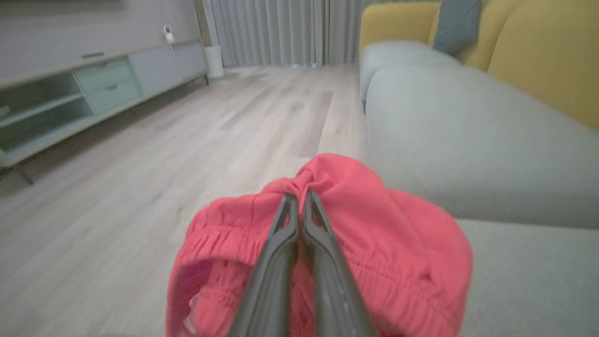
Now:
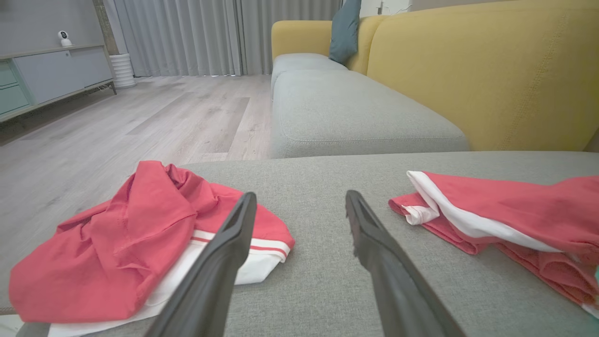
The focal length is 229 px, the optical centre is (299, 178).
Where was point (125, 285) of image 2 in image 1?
out of view
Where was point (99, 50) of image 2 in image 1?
[196, 44]
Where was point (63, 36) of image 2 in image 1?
[167, 31]
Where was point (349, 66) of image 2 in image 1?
[461, 59]
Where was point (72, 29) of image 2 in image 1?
[174, 23]
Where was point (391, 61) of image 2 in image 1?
[536, 60]
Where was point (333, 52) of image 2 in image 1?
[441, 42]
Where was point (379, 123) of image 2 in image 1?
[551, 168]
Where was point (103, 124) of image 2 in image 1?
[199, 117]
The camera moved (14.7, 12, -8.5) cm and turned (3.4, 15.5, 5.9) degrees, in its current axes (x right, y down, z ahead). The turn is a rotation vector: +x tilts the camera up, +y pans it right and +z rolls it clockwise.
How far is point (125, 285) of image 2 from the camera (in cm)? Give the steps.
Match in image 1: out of view, so can't triangulate
Depth by eye ~ 19.2 cm
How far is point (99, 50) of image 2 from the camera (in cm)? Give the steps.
Match in image 1: (196, 44)
Lens distortion: too large to triangulate
Depth by eye ~ 219.2 cm
